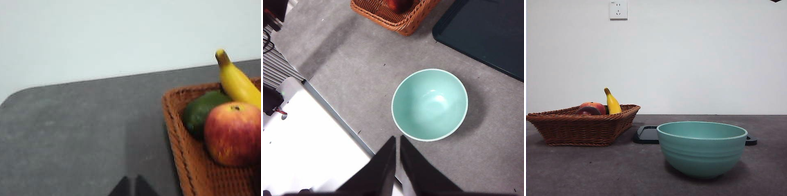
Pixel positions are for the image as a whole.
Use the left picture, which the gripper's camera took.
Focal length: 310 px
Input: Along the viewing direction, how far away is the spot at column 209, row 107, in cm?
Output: It's roughly 40cm from the lens.
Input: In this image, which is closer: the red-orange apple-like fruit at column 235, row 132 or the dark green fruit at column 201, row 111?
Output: That's the red-orange apple-like fruit.
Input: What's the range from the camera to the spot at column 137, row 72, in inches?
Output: Somewhere near 30in.
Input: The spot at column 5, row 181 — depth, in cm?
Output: About 41cm from the camera.
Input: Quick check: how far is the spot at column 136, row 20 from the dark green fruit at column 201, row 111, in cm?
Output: It's about 36cm.
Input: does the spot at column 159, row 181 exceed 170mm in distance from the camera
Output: Yes
